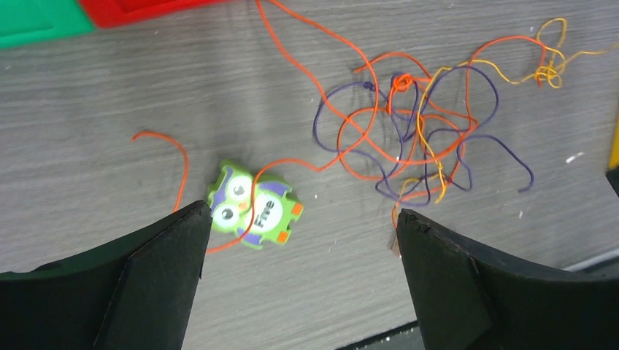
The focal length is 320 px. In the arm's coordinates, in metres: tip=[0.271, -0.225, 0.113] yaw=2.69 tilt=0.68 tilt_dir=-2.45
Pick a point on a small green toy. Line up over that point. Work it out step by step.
Small green toy: pixel (278, 204)
Spot straight below the gripper: (262, 167)
Offset right in the picture ~ 0.009 m
Offset up in the picture ~ -0.026 m
Picture right, in the arm's axes = (cos(yaw), sin(yaw)) = (cos(2.69), sin(2.69)) = (-0.900, 0.436)
Picture up, in the arm's axes = (-sin(yaw), cos(yaw)) = (-0.436, -0.900)
Move = offset right * picture right + offset up * picture up = 0.009 * (-0.900, 0.436) + (-0.026) * (-0.436, -0.900) = (0.003, 0.027) m
Target = tip + move = (0.271, -0.225) + (0.003, 0.027) = (0.274, -0.198) m
Distance to move = sqrt(0.003**2 + 0.027**2) = 0.027 m
Lined up before the move (within 0.02 m)? 0.027 >= 0.02, so no
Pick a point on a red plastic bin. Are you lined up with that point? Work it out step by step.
Red plastic bin: pixel (110, 14)
Spot straight below the gripper: (262, 167)
Offset right in the picture ~ -0.081 m
Offset up in the picture ~ 0.094 m
Picture right, in the arm's axes = (cos(yaw), sin(yaw)) = (cos(2.69), sin(2.69)) = (-0.900, 0.436)
Picture up, in the arm's axes = (-sin(yaw), cos(yaw)) = (-0.436, -0.900)
Move = offset right * picture right + offset up * picture up = -0.081 * (-0.900, 0.436) + 0.094 * (-0.436, -0.900) = (0.032, -0.120) m
Target = tip + move = (0.271, -0.225) + (0.032, -0.120) = (0.303, -0.345) m
Distance to move = sqrt(0.032**2 + (-0.120)**2) = 0.124 m
Lined up (within 0.02 m)? 0.124 >= 0.02, so no
